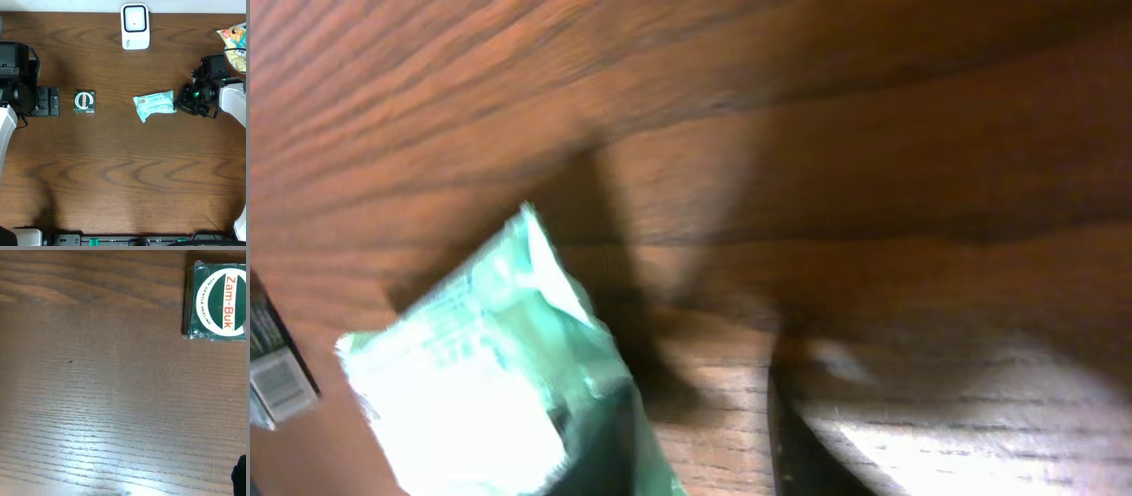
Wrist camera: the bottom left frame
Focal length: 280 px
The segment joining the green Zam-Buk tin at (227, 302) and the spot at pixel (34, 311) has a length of 0.17 metres.
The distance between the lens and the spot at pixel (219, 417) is 0.28 metres.
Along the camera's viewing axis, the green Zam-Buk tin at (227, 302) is 0.24 metres out.
